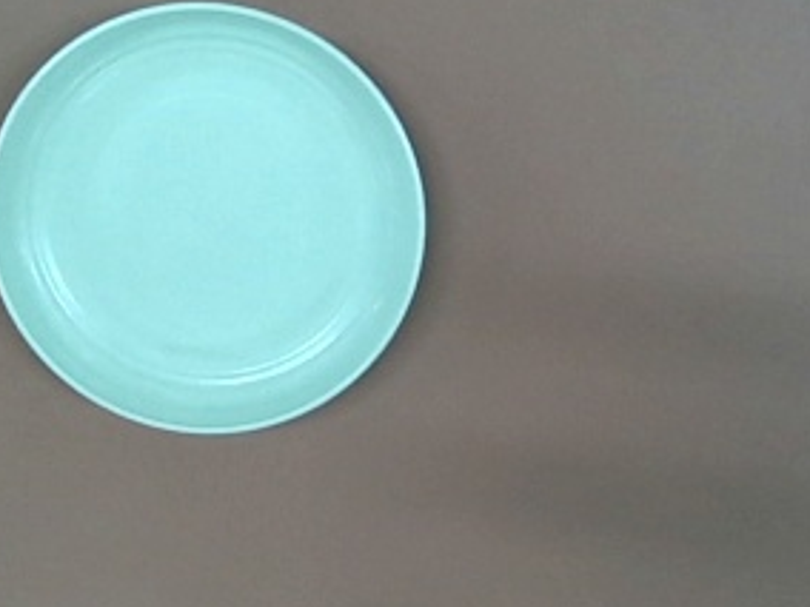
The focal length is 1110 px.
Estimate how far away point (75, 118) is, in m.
0.502
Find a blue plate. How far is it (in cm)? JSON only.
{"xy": [206, 203], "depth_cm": 51.9}
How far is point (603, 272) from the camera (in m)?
0.531
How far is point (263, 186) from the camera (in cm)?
51.6
